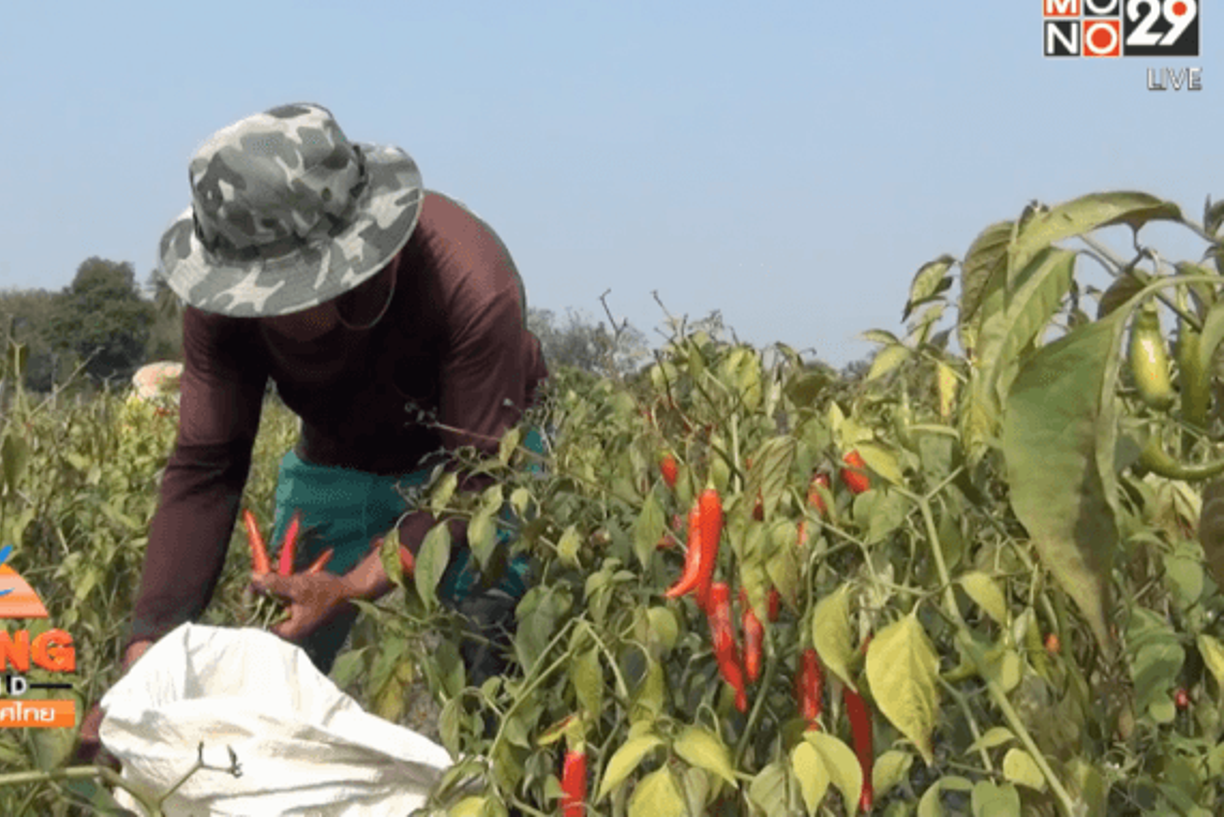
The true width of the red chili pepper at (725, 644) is 2 cm.
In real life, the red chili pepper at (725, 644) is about 13 cm long.
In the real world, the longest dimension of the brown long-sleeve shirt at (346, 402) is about 69 cm.
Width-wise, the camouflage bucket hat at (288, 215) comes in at 32 cm.
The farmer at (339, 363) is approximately 45 cm in width.
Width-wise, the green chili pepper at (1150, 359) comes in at 3 cm.
